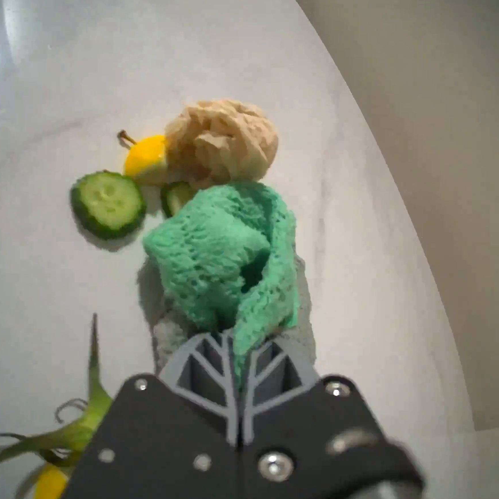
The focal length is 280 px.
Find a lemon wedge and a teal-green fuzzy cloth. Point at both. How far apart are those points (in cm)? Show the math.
Lemon wedge: pixel (145, 165), depth ≈ 11.0 cm
Teal-green fuzzy cloth: pixel (223, 254), depth ≈ 9.9 cm
Difference across the image ≈ 4.8 cm
Depth difference = 11.0 − 9.9 = 1.1 cm
Total distance = √(difference across the image² + depth difference²) = √(4.8² + 1.1²) = 4.9 cm
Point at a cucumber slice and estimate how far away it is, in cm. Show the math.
Pixel: (106, 200)
Edge pixels: (95, 172), (122, 237)
Size in pixels = √((122 − 95)² + (237 − 172)²) = 70 px
Actual size ≈ 2.5 cm
Depth = focal length × actual size ÷ size in pixels = 280 × 2.5 ÷ 70 = 10.0 cm
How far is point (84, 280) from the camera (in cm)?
8.8
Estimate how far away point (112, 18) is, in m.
0.14
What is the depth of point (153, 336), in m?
0.10
